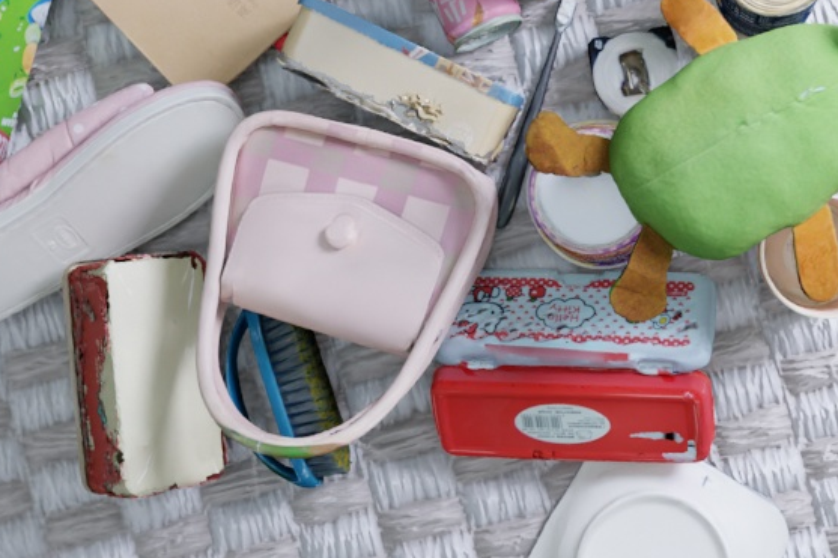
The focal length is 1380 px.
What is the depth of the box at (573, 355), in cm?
99.0
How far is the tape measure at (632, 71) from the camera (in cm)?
100.1
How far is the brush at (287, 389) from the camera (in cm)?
100.0
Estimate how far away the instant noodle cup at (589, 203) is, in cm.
96.8
